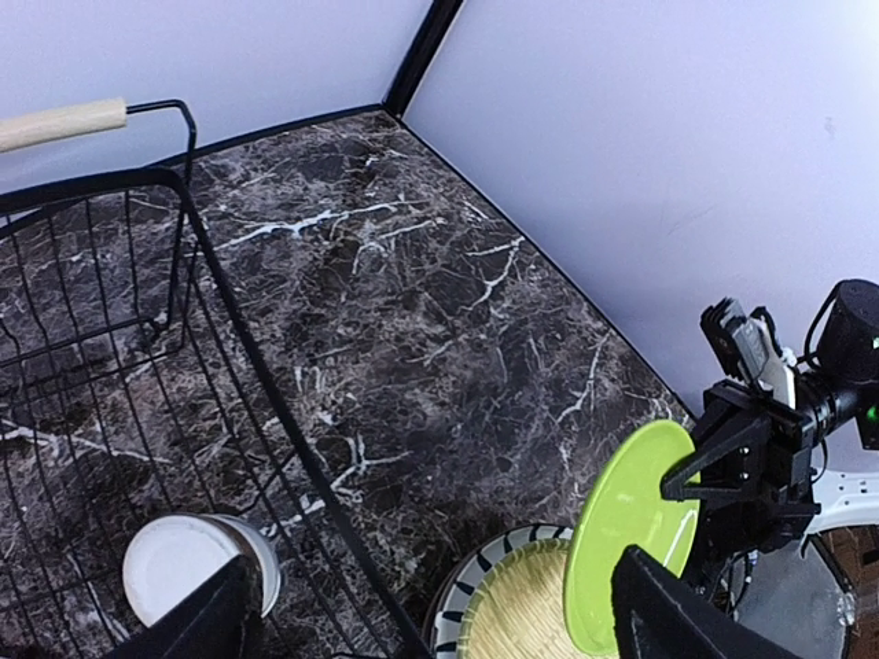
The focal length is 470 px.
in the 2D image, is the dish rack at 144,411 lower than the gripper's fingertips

No.

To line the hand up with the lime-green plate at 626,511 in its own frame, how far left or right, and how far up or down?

12.1 cm right, 12.3 cm down.

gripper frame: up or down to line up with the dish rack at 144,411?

Down.

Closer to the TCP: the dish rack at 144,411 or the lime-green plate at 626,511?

The lime-green plate.

